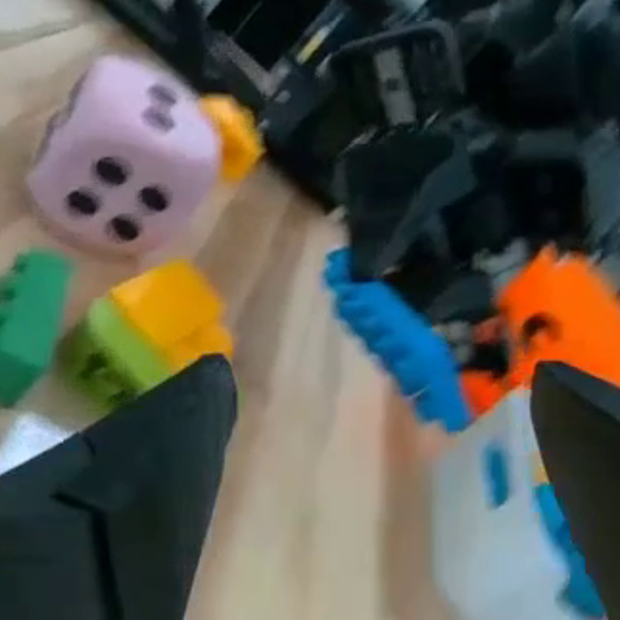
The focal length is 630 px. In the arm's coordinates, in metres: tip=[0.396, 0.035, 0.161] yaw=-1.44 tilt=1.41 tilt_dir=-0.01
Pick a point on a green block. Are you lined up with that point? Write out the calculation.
Green block: at (20, 329)
Where the gripper would land if lowered vertically: below the image
Gap right in the image ≈ -0.048 m
Gap up in the image ≈ 0.110 m
Image right, in the arm's axes = (cos(yaw), sin(yaw)) = (cos(-1.44), sin(-1.44)) = (0.130, -0.991)
Image up, in the arm's axes = (-sin(yaw), cos(yaw)) = (0.991, 0.130)
Move = gap right × image right + gap up × image up = -0.048 × (0.130, -0.991) + 0.110 × (0.991, 0.130) = (0.103, 0.062) m
Goal = tip + move = (0.396, 0.035) + (0.103, 0.062) = (0.499, 0.097) m
Length of the move = √(0.103² + 0.062²) = 0.120 m
Lined up (within 0.02 m)? 0.120 ≥ 0.02, so no
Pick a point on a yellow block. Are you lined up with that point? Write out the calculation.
Yellow block: at (167, 300)
Where the gripper would land if lowered vertically: below the image
Gap right in the image ≈ 0.003 m
Gap up in the image ≈ 0.173 m
Image right, in the arm's axes = (cos(yaw), sin(yaw)) = (cos(-1.44), sin(-1.44)) = (0.130, -0.991)
Image up, in the arm's axes = (-sin(yaw), cos(yaw)) = (0.991, 0.130)
Move = gap right × image right + gap up × image up = 0.003 × (0.130, -0.991) + 0.173 × (0.991, 0.130) = (0.172, 0.020) m
Goal = tip + move = (0.396, 0.035) + (0.172, 0.020) = (0.568, 0.055) m
Length of the move = √(0.172² + 0.020²) = 0.173 m
Lined up (within 0.02 m)? 0.173 ≥ 0.02, so no
